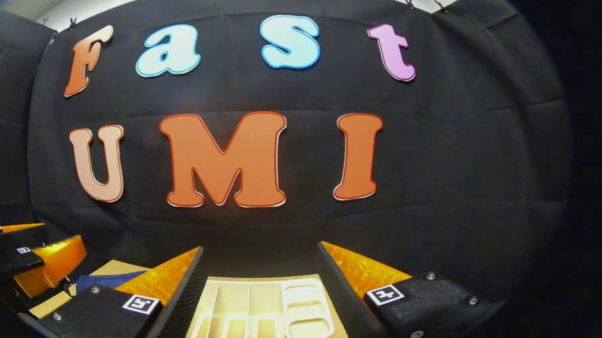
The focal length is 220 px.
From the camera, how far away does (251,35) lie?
50.6 cm

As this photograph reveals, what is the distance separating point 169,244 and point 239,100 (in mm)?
595

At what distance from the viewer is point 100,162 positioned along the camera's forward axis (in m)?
0.462

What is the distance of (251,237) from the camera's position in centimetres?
64.3

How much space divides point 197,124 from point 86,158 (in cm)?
44.6

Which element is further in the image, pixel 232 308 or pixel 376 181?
pixel 376 181

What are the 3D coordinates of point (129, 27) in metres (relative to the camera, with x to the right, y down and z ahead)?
(-0.534, -0.545, 0.374)

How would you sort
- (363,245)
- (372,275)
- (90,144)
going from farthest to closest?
(363,245) > (90,144) > (372,275)

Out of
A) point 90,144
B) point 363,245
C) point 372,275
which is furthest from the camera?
point 363,245

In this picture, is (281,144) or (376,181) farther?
(376,181)

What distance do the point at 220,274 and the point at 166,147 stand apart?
1.820 feet

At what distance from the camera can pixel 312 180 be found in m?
0.639

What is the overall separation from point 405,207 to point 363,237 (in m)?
0.216

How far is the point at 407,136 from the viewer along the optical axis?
0.702 metres

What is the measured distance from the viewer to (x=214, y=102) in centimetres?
52.0

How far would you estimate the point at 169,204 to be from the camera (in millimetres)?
553

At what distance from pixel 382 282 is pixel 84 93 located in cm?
86.8

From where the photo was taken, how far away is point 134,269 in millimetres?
593

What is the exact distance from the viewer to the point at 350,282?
9.9 cm

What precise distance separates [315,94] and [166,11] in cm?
59.6

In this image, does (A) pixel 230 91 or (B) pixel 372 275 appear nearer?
(B) pixel 372 275

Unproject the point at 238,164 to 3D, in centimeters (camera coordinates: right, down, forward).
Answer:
(-17.1, -1.2, 56.8)

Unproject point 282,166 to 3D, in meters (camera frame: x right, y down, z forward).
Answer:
(-0.052, -0.008, 0.604)
